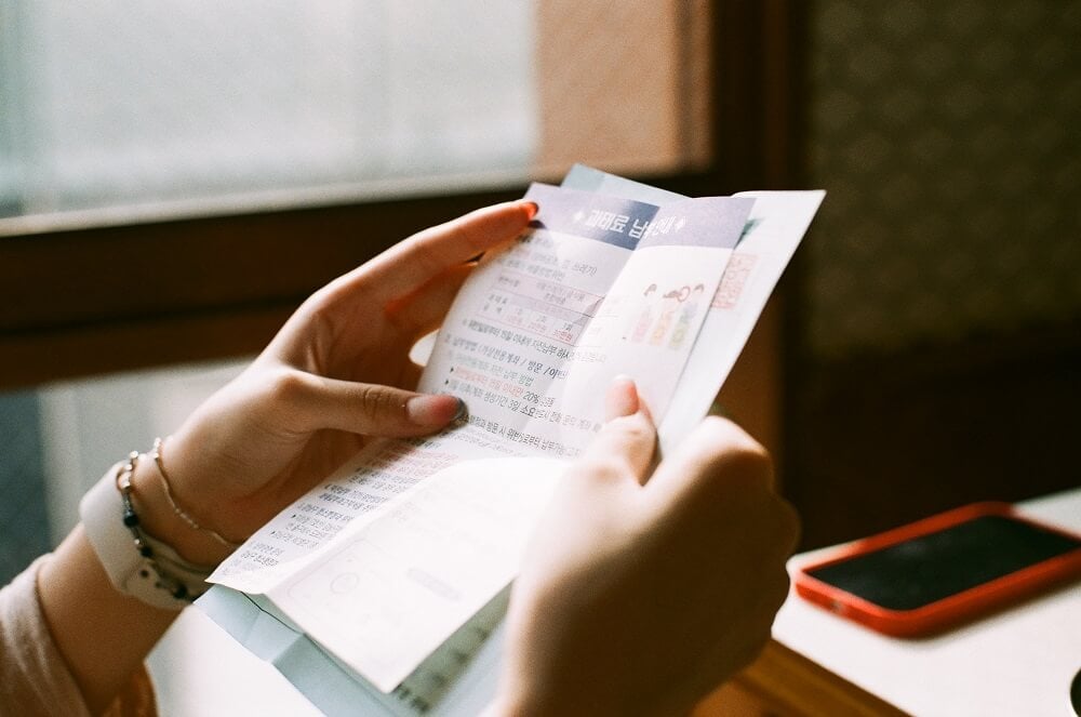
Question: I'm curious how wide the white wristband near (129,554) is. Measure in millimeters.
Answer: 21 millimeters

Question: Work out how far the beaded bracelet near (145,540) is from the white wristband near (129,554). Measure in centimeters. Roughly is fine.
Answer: 1 centimeter

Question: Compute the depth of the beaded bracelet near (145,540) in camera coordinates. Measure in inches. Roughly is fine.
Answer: 23 inches

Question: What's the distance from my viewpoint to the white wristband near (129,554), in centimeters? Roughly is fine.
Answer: 59 centimeters

